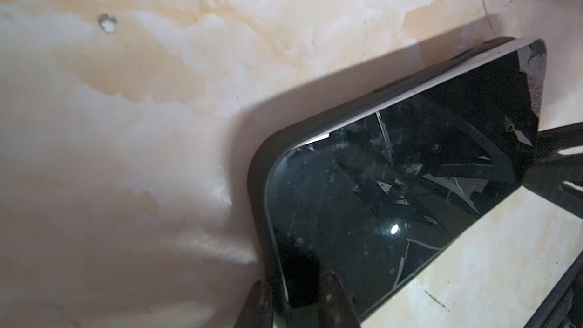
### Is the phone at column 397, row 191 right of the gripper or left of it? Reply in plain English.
Measured against the claw, the phone at column 397, row 191 lies right.

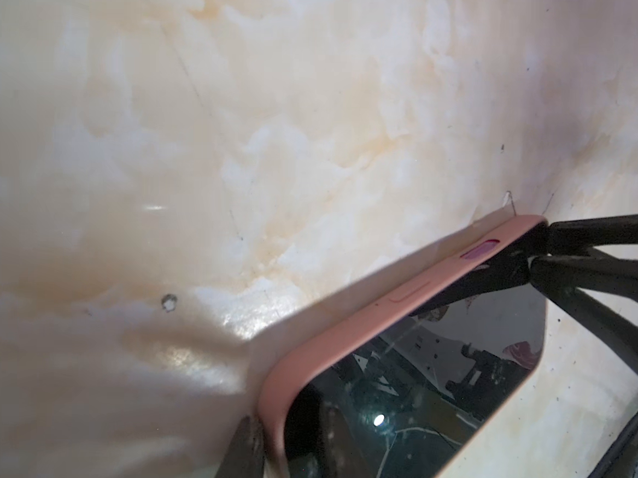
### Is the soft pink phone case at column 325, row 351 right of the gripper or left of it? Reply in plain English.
Measured against the claw, the soft pink phone case at column 325, row 351 lies right.

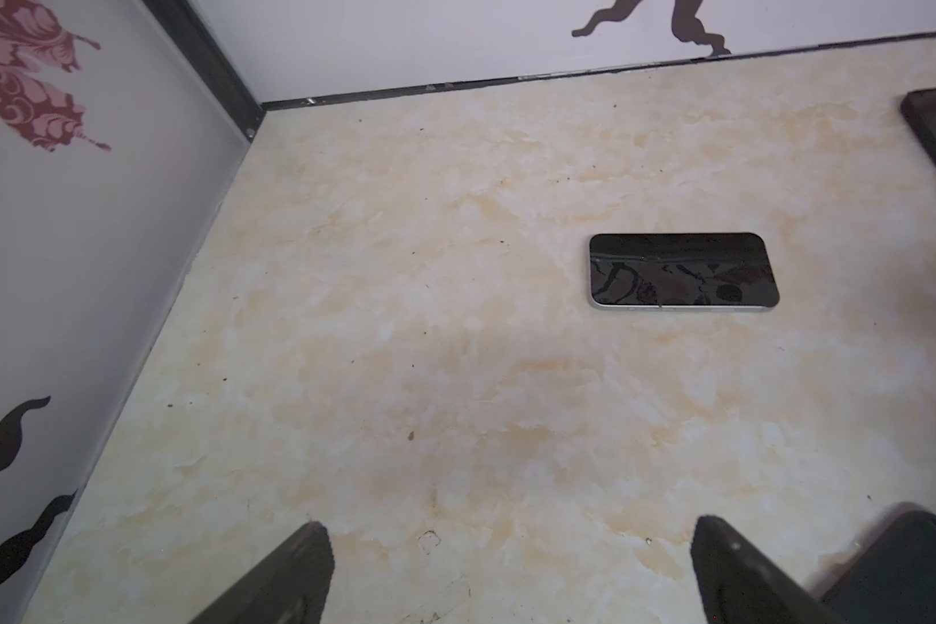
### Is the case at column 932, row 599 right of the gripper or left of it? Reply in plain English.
Measured against the claw, the case at column 932, row 599 lies right.

